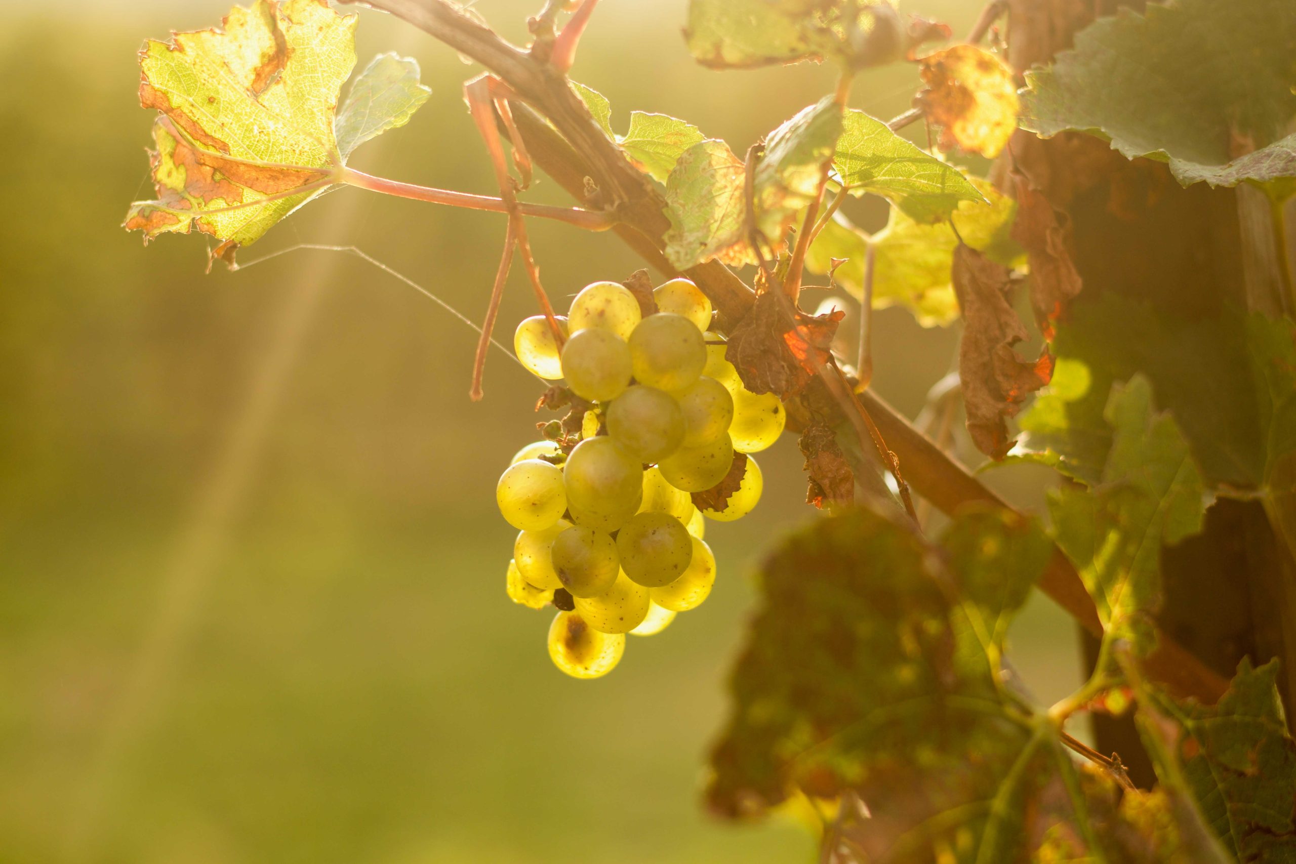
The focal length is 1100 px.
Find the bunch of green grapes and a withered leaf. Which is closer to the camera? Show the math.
Bunch of green grapes: at (628, 469), depth ~ 19.7 cm
Withered leaf: at (991, 350), depth ~ 23.8 cm
Compare the depths: 19.7 < 23.8
Closer: bunch of green grapes
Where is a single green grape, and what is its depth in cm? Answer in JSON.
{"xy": [603, 480], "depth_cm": 19.6}
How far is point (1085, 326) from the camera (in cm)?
27.6
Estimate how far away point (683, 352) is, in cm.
19.5
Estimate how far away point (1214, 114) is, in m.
0.261
